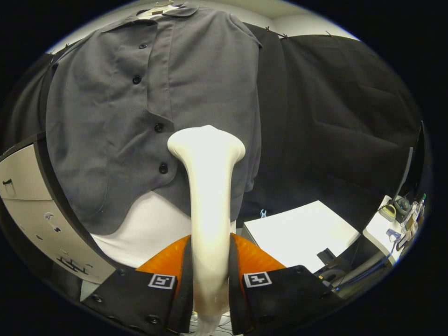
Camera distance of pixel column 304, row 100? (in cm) The depth is 89.5 centimetres.
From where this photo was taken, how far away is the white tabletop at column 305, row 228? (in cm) The white tabletop at column 305, row 228 sits about 56.6 centimetres away.
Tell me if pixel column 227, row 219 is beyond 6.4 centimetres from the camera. yes
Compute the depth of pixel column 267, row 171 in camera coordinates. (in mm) Looks like 1219 millimetres.
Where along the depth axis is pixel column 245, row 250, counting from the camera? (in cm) 10.3 centimetres.
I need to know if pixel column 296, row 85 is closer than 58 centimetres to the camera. no
